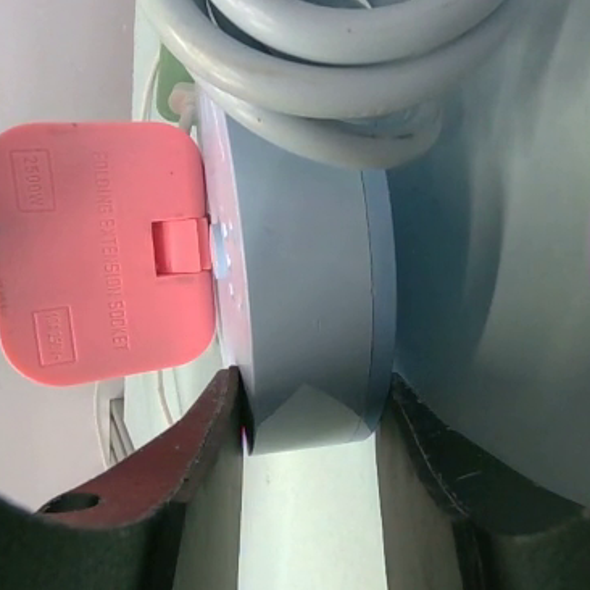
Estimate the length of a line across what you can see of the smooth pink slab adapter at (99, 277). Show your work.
True size ≈ 6.3 cm
Endpoints: (82, 125), (111, 378)
Size in pixels = √((111 - 82)² + (378 - 125)²) = 255 px
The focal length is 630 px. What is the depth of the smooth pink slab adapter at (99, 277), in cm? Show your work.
Distance = focal length · true size / size in pixels = 630 · 6.3 / 255 = 15.6 cm
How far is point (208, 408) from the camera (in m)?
0.117
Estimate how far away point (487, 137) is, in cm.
12.7
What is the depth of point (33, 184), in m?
0.150
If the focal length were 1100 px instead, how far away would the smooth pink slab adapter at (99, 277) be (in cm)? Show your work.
Distance = focal length · true size / size in pixels = 1100 · 6.3 / 255 = 27.2 cm
